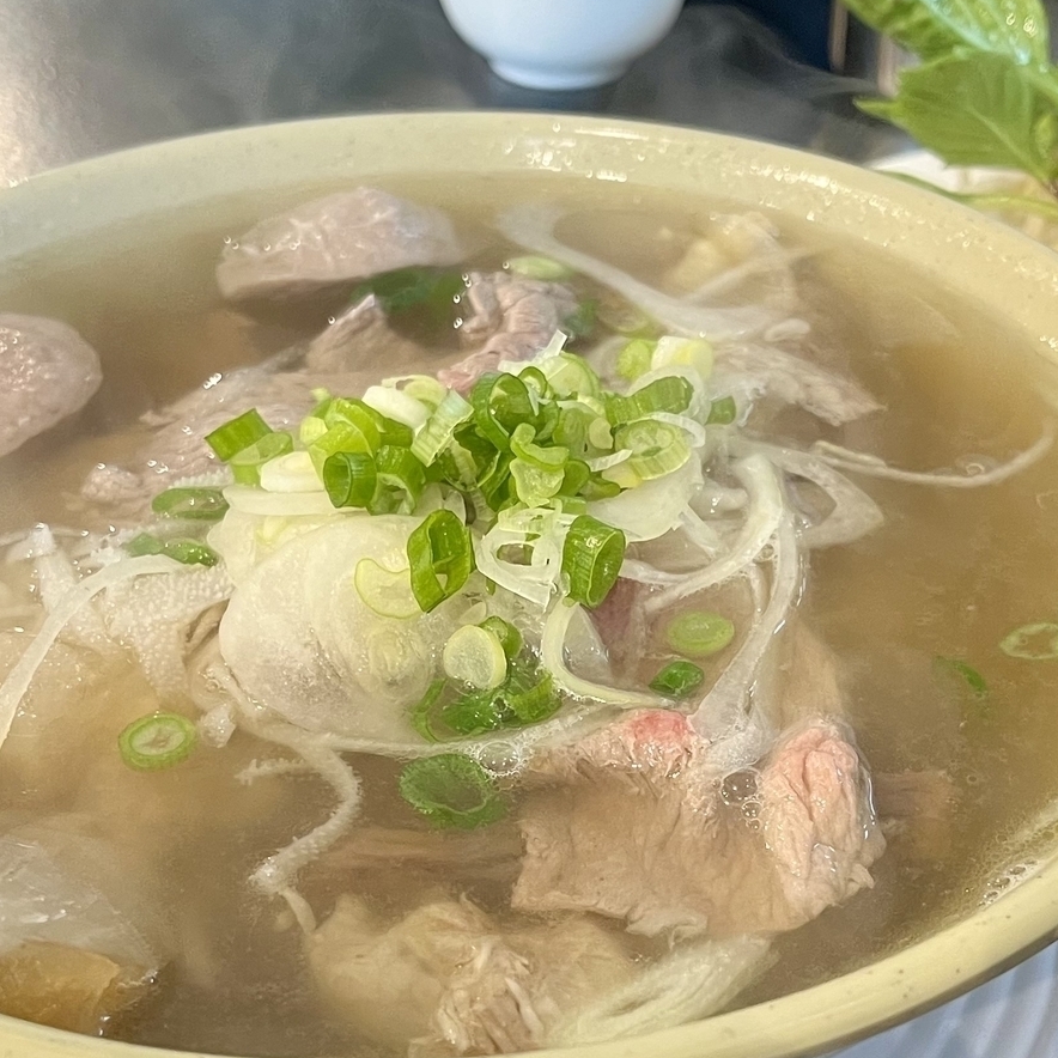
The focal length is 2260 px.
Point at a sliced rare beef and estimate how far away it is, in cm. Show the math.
Pixel: (698, 832)
Edge pixels: (522, 840), (870, 822)
Span in the image = √((870 − 522)² + (840 − 822)²) = 348 px
Physical span ≈ 4.8 cm
Distance from the camera = focal length × physical span / span in the image = 2260 × 4.8 / 348 = 31.2 cm
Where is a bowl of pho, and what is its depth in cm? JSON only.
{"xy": [417, 631], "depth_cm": 32.3}
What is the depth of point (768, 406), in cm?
38.7
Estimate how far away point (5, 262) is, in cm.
40.5
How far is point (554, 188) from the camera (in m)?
0.434
